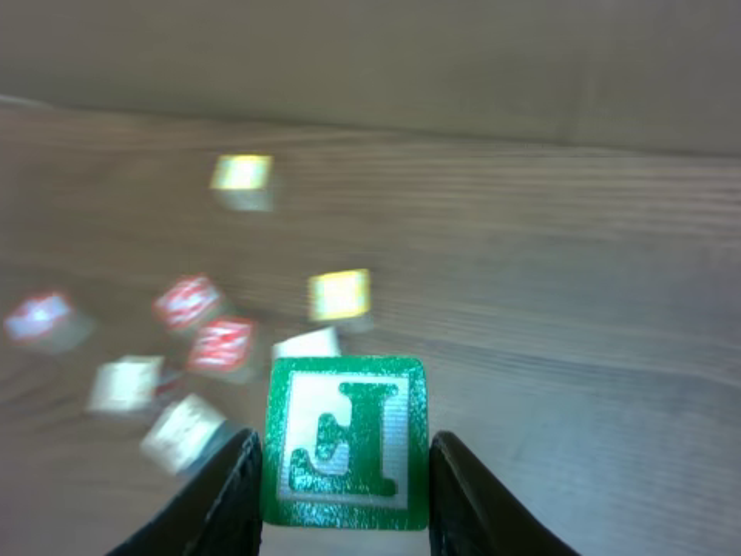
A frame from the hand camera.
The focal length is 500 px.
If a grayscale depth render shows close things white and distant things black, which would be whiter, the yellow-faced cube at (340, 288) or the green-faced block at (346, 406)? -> the green-faced block
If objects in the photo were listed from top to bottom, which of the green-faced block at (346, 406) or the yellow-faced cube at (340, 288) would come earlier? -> the yellow-faced cube
